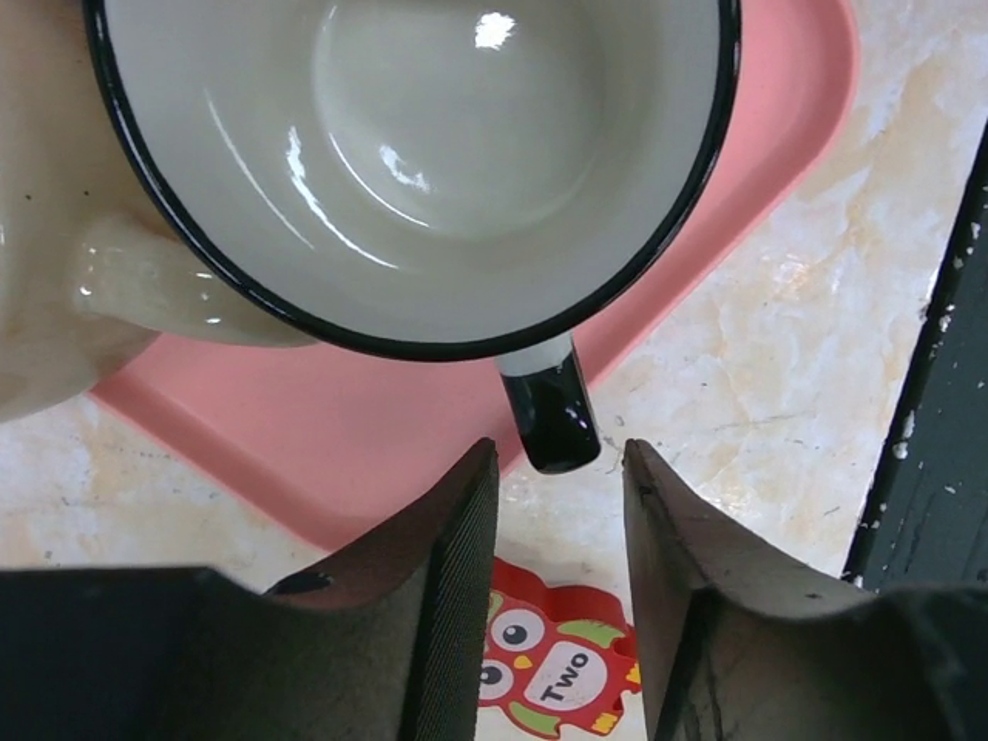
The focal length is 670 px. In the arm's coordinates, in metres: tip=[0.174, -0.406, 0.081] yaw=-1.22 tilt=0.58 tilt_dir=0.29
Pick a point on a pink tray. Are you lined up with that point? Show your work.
Pink tray: at (311, 425)
Spot straight below the gripper: (552, 372)
Error right in the image ≈ -0.076 m
Error up in the image ≈ -0.016 m
Image right, in the arm's axes = (cos(yaw), sin(yaw)) = (cos(-1.22), sin(-1.22)) = (0.344, -0.939)
Image up, in the arm's axes = (-sin(yaw), cos(yaw)) = (0.939, 0.344)
Move = error right * image right + error up * image up = -0.076 * (0.344, -0.939) + (-0.016) * (0.939, 0.344) = (-0.041, 0.066) m
New position = tip + move = (0.174, -0.406) + (-0.041, 0.066) = (0.133, -0.340) m
Length of the move = sqrt((-0.041)^2 + 0.066^2) = 0.078 m
Lined up (within 0.02 m)? 0.078 >= 0.02, so no
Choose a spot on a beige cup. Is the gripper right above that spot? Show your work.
Beige cup: at (47, 277)
Spot straight below the gripper: (552, 372)
Error right in the image ≈ -0.087 m
Error up in the image ≈ 0.045 m
Image right, in the arm's axes = (cos(yaw), sin(yaw)) = (cos(-1.22), sin(-1.22)) = (0.344, -0.939)
Image up, in the arm's axes = (-sin(yaw), cos(yaw)) = (0.939, 0.344)
Move = error right * image right + error up * image up = -0.087 * (0.344, -0.939) + 0.045 * (0.939, 0.344) = (0.012, 0.097) m
New position = tip + move = (0.174, -0.406) + (0.012, 0.097) = (0.186, -0.309) m
Length of the move = sqrt(0.012^2 + 0.097^2) = 0.098 m
Lined up (within 0.02 m)? 0.098 >= 0.02, so no
